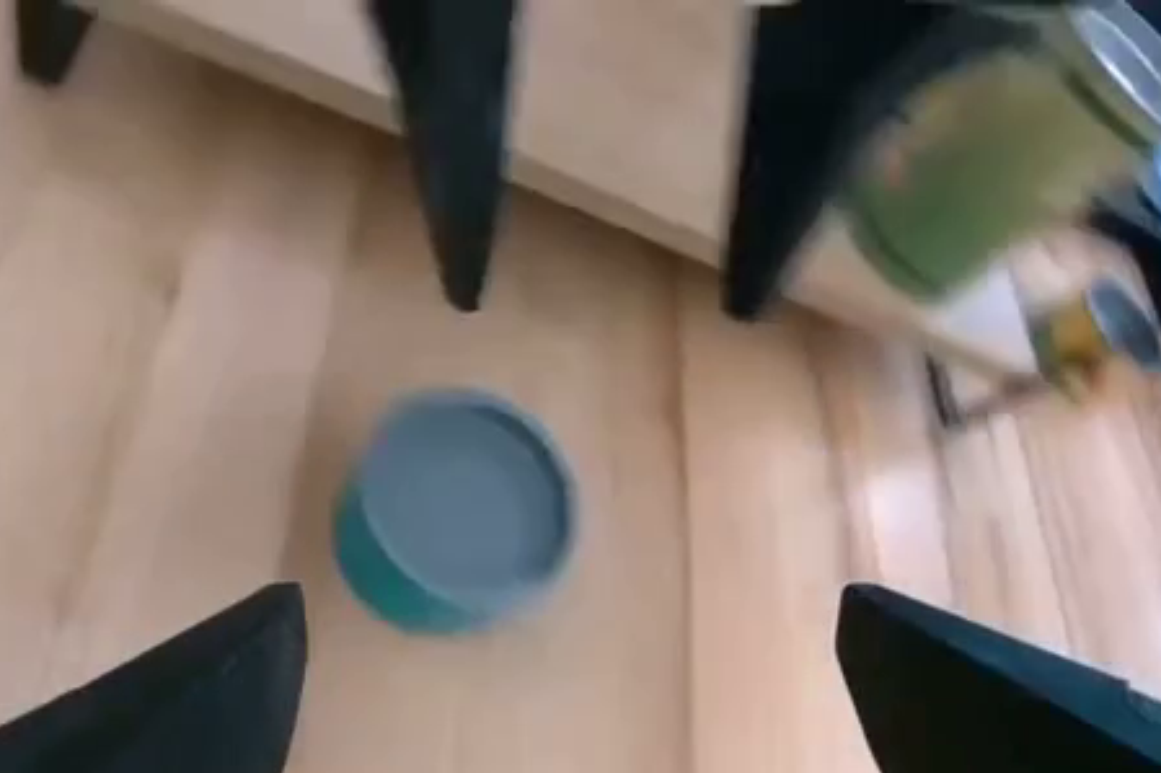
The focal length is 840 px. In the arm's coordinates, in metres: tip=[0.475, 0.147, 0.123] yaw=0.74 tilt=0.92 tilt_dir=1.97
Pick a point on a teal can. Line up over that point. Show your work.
Teal can: pixel (456, 500)
Going straight down, the gripper lands at: (336, 764)
Offset right in the image ≈ 0.018 m
Offset up in the image ≈ 0.066 m
Image right, in the arm's axes = (cos(yaw), sin(yaw)) = (cos(0.74), sin(0.74)) = (0.738, 0.674)
Image up, in the arm's axes = (-sin(yaw), cos(yaw)) = (-0.674, 0.738)
Move = offset right × image right + offset up × image up = 0.018 × (0.738, 0.674) + 0.066 × (-0.674, 0.738) = (-0.031, 0.061) m
Goal = tip + move = (0.475, 0.147) + (-0.031, 0.061) = (0.444, 0.208) m
Length of the move = √((-0.031)² + 0.061²) = 0.068 m
Lined up to begin with (within 0.02 m)? 0.068 ≥ 0.02, so no
